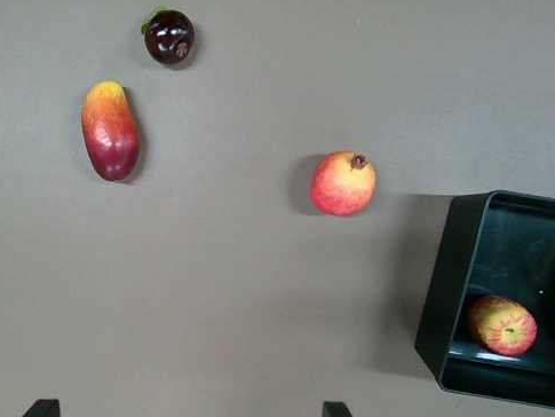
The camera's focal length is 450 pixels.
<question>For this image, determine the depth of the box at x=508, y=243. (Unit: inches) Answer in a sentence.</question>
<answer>The camera sees the box at x=508, y=243 at a depth of 23.4in.</answer>
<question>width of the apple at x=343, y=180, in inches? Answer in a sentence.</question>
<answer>The apple at x=343, y=180 has a width of 2.8in.</answer>
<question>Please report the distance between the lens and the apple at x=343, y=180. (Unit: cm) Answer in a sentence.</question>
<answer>The apple at x=343, y=180 has a depth from the camera of 51.6cm.</answer>
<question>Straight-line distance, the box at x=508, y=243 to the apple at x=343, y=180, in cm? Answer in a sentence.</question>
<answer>The real-world distance between the box at x=508, y=243 and the apple at x=343, y=180 is approximately 26.7cm.</answer>
